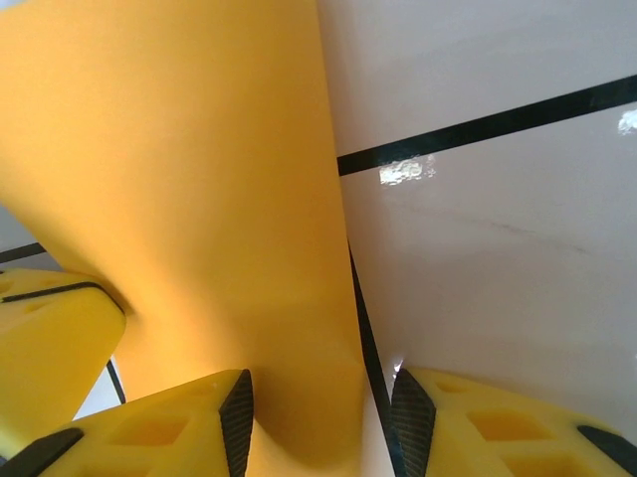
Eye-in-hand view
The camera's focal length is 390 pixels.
### Work out how far point (45, 306) is from the camera's viewpoint. Roughly is fine.
~0.09m

### distance camera point (619, 118)
Roughly is fine.
~0.06m

### Range to point (37, 132)? Roughly is fine.
~0.09m

### How far off is point (615, 56) from whoever took this picture? Roughly is fine.
~0.06m

### Compute the depth of point (215, 433) in camera coordinates. Roughly is fine.
~0.07m

### Check whether the distance from the camera to point (56, 272) is below 0.05m. Reply YES or NO.
NO

### Determine the distance from point (45, 306) to point (56, 272). Roughly is fine.
~0.02m

